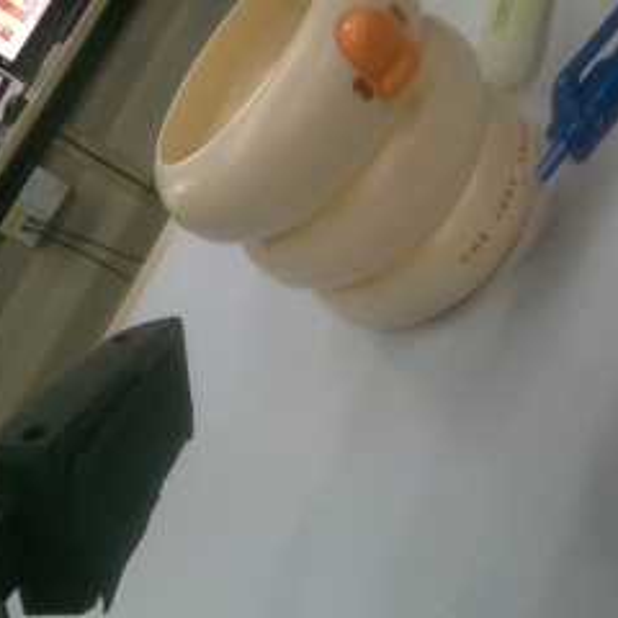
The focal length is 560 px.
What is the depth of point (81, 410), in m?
0.068
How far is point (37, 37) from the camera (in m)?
1.451
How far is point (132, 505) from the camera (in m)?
0.076
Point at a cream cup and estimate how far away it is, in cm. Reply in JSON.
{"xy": [379, 215], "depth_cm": 15.9}
